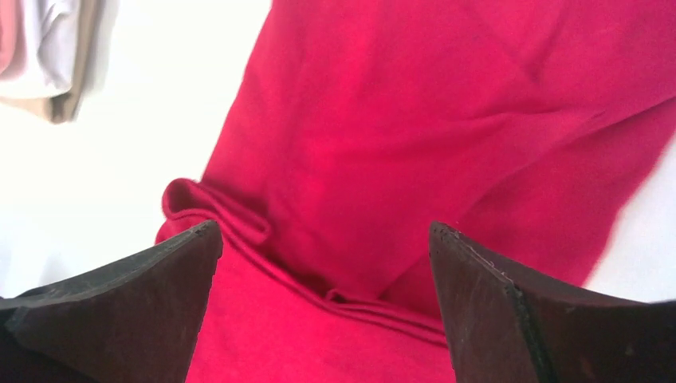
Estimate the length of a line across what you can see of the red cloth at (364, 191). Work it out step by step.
Actual span ≈ 27.8 cm
Edges: (166, 191), (634, 191)
Span in pixels = 634 - 166 = 468 px
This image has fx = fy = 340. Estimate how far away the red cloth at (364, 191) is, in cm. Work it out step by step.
Distance = focal length · actual span / span in pixels = 340 · 27.8 / 468 = 20.2 cm
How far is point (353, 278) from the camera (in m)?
0.207
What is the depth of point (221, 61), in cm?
24.6
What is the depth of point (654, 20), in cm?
16.4
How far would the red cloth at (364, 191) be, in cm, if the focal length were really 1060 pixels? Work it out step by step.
Distance = focal length · actual span / span in pixels = 1060 · 27.8 / 468 = 63.0 cm
